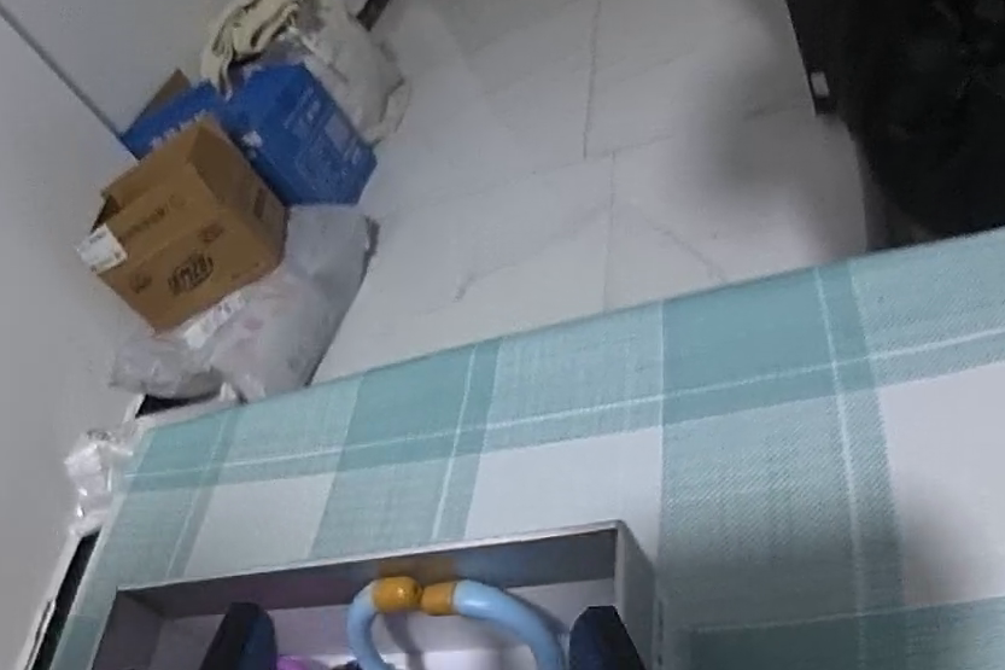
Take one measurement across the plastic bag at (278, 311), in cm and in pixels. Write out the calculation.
Physical size ~ 41.1 cm
Edge pixels: (175, 396), (372, 236)
Apparent size = sqrt((372 - 175)**2 + (396 - 236)**2) = 254 px
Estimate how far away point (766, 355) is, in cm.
23.3
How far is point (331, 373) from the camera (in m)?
1.095
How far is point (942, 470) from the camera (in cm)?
17.5
